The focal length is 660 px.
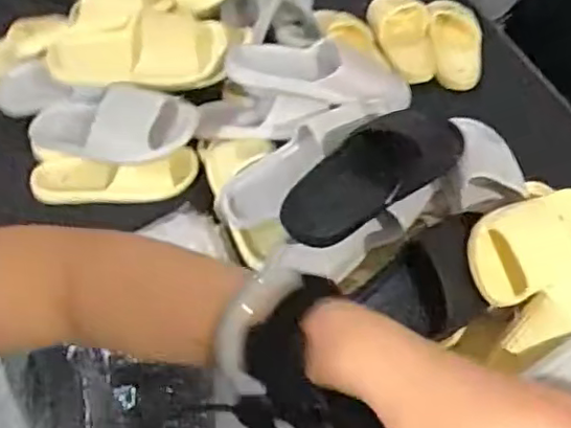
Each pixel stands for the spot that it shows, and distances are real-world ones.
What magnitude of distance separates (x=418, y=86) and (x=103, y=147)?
1.945ft

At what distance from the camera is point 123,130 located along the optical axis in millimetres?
957

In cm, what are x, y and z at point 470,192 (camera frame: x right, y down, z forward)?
(24.8, -3.0, 87.9)

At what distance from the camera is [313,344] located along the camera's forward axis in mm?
320

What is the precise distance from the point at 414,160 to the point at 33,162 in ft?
1.986

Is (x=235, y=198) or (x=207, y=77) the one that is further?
(x=207, y=77)

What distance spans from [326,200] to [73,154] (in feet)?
1.417

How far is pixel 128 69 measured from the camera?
991mm

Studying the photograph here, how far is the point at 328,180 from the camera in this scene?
2.589ft

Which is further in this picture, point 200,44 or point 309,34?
point 309,34

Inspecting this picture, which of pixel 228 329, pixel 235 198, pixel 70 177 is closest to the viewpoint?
pixel 228 329

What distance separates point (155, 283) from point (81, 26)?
0.828 m

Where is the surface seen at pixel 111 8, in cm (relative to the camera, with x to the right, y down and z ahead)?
(-27.8, -32.8, 105.4)

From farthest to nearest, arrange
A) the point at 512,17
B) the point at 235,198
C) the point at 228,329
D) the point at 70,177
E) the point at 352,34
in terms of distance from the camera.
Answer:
the point at 512,17 → the point at 352,34 → the point at 70,177 → the point at 235,198 → the point at 228,329

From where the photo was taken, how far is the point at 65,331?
0.393m

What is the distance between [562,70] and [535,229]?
35.34 inches

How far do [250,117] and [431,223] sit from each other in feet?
1.133

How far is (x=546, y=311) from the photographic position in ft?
2.521

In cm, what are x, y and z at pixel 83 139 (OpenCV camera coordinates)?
(-30.2, -11.1, 98.6)

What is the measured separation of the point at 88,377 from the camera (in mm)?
712

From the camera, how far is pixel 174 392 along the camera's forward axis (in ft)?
2.292

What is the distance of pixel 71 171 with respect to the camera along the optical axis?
99.5 centimetres

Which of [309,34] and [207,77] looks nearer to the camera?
[207,77]
